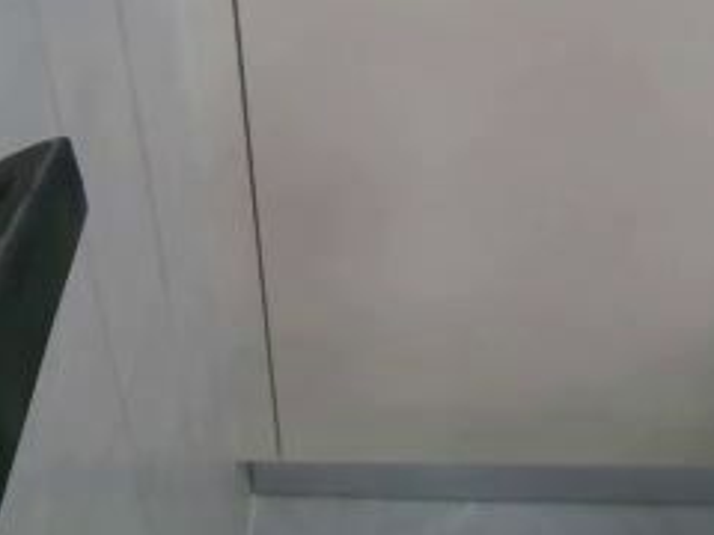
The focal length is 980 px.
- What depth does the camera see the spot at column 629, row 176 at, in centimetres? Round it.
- 61 centimetres
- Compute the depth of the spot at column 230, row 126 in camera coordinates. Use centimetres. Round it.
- 60 centimetres
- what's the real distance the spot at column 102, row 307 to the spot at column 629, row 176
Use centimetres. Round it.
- 35 centimetres
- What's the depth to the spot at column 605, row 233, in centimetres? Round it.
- 64 centimetres
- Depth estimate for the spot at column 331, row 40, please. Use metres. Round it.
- 0.56 metres
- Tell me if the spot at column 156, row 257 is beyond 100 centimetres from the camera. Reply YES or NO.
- NO
